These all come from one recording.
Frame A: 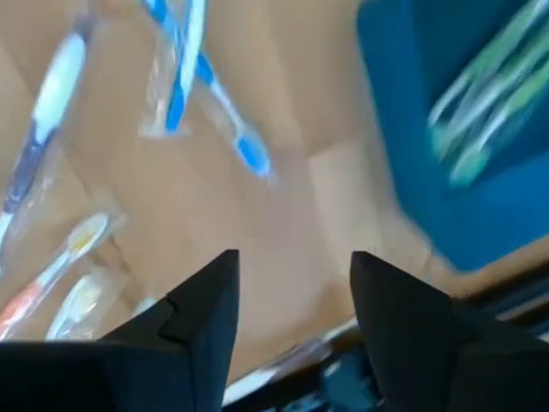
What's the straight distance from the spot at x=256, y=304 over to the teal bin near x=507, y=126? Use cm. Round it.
23

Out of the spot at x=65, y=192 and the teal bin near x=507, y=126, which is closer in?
spot at x=65, y=192

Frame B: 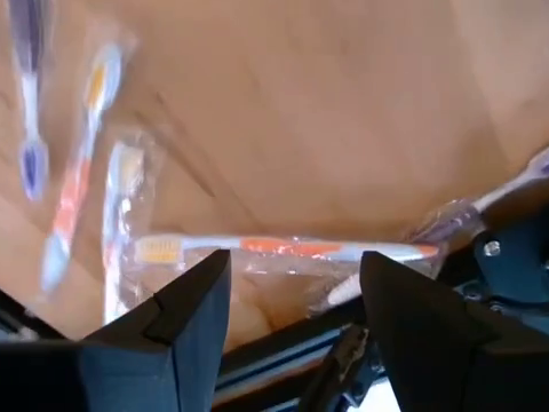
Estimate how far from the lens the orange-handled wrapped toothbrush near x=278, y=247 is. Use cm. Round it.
24

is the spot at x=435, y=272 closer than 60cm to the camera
yes

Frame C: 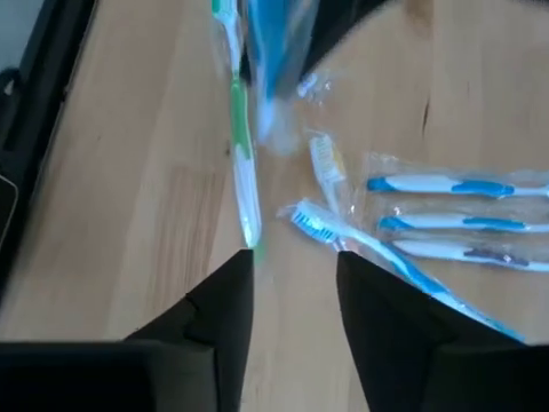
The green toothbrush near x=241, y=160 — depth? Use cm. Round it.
22

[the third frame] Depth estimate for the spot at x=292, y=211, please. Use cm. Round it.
23

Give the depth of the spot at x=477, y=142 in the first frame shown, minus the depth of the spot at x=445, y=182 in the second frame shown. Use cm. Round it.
5

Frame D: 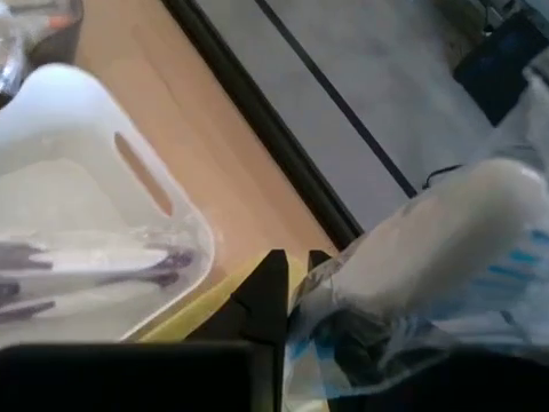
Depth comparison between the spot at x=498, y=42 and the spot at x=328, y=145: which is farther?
spot at x=498, y=42

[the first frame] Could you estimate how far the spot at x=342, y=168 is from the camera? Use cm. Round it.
27

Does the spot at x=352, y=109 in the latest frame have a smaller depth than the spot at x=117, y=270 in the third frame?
no

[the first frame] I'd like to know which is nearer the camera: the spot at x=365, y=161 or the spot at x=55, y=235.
spot at x=55, y=235

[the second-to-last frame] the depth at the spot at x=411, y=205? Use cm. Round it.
25

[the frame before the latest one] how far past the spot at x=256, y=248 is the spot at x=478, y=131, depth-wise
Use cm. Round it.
7

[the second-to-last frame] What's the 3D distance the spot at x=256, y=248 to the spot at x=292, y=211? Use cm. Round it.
3

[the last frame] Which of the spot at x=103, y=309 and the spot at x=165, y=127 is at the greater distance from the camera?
spot at x=165, y=127

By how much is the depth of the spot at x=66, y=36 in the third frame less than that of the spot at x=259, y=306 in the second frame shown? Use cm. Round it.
5

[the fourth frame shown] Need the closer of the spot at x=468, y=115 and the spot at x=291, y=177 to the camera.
spot at x=291, y=177

